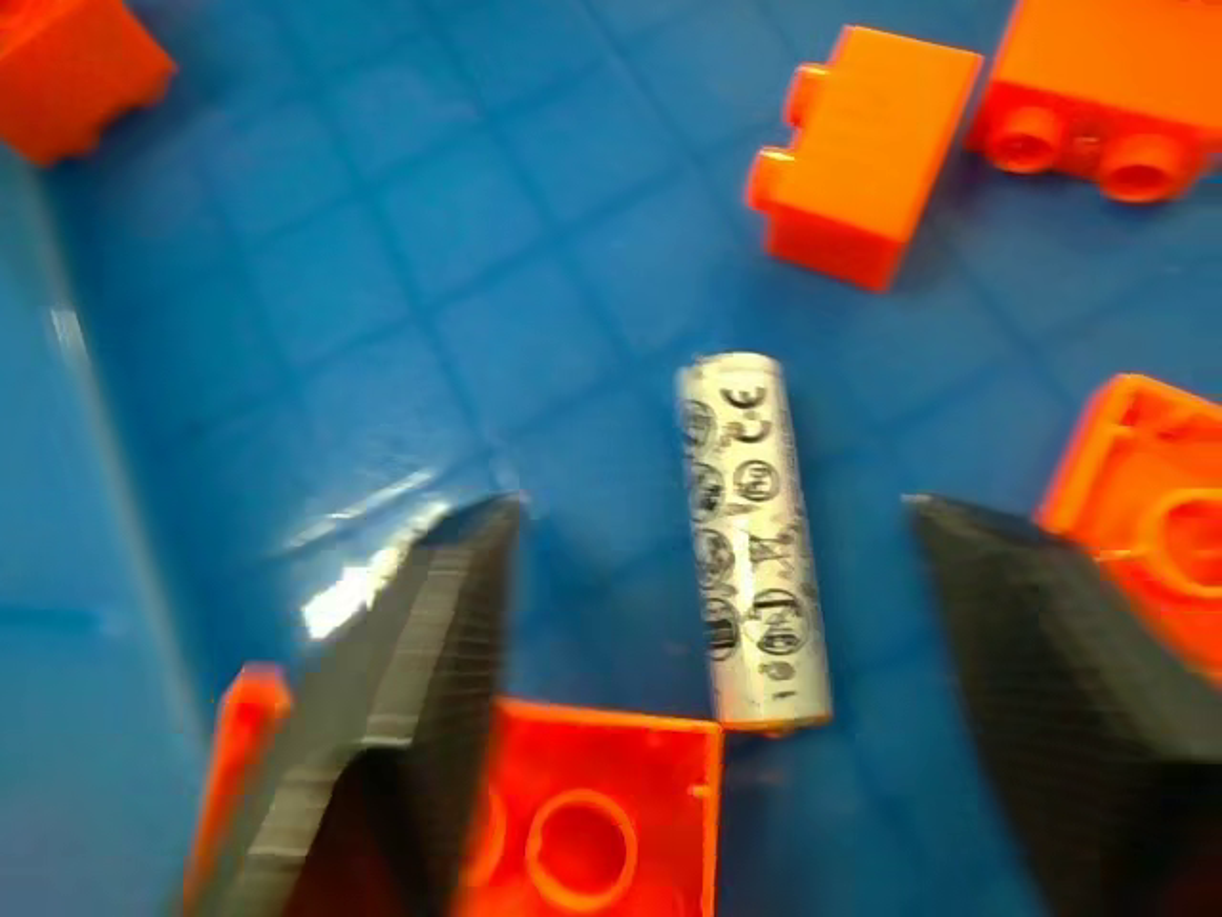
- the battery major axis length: 5 centimeters
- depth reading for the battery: 11 centimeters
